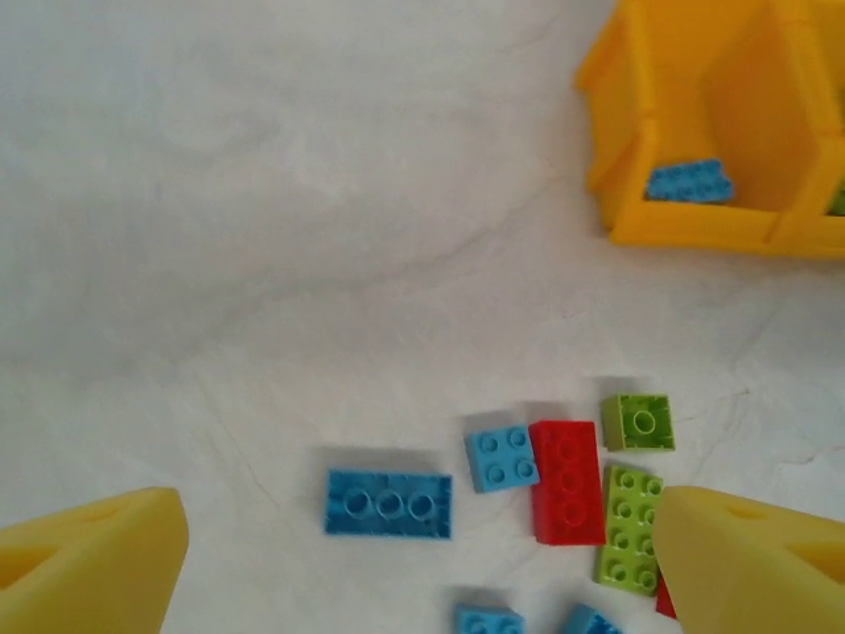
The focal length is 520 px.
Which direction, right or left, gets the lime brick at [635, 419] over to the blue brick at [371, 502]?
Options: left | right
Answer:
left
Versus the blue lego at [499, 455], is the lime brick at [635, 419] further right or further left in the image?
Options: right | left
Answer:
right
